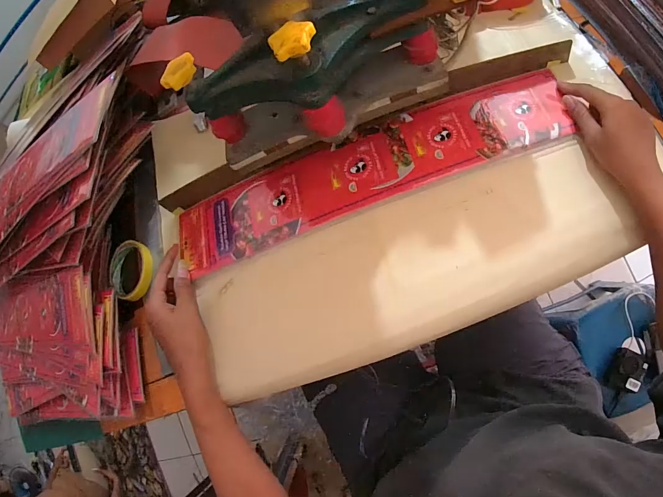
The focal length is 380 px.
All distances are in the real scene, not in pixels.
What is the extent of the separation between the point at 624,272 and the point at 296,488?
1383mm

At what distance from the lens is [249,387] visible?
448 mm

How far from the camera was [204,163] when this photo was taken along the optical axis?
54.4cm

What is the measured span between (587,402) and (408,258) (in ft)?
1.135

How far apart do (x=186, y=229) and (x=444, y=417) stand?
438mm

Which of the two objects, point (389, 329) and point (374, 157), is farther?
point (374, 157)

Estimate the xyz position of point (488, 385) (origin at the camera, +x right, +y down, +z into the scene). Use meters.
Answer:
(0.201, 0.189, 0.461)

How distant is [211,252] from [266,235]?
8.7 cm

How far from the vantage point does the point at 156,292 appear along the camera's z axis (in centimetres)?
46.2

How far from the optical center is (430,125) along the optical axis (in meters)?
0.433

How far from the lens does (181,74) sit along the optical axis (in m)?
0.299

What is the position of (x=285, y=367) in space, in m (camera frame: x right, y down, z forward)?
(-0.059, 0.137, 0.437)

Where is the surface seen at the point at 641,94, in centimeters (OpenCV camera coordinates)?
(39.2, -21.1, 35.0)

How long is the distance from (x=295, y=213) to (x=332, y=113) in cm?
14.5

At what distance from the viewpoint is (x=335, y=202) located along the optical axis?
1.469ft

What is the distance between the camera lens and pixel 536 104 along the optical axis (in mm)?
392

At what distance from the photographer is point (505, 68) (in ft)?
1.356

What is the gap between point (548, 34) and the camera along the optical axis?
410 mm

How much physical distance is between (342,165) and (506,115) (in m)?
0.209
